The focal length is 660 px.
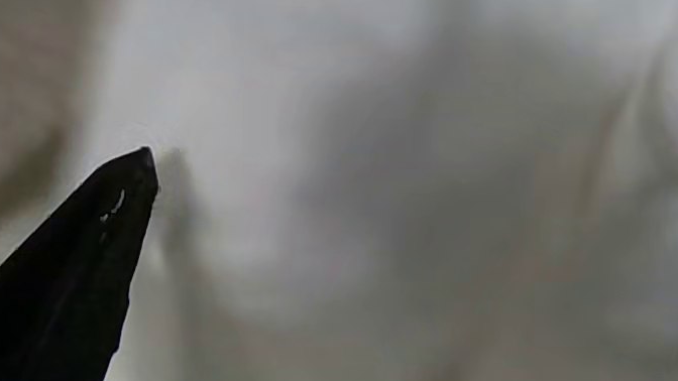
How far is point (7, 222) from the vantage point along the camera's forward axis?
37.7cm

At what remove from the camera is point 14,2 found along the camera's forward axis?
1.132 ft

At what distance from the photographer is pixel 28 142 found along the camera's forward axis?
34.5cm

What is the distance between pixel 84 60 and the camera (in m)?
0.333
